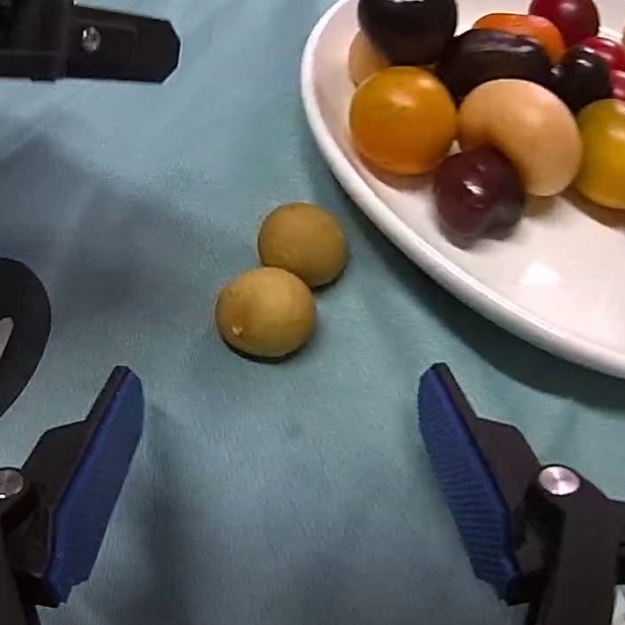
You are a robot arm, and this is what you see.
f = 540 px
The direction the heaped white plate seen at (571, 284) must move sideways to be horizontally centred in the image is left.
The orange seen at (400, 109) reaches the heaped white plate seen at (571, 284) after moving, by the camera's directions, 2.3 in right, 2.2 in down and 0.3 in back.
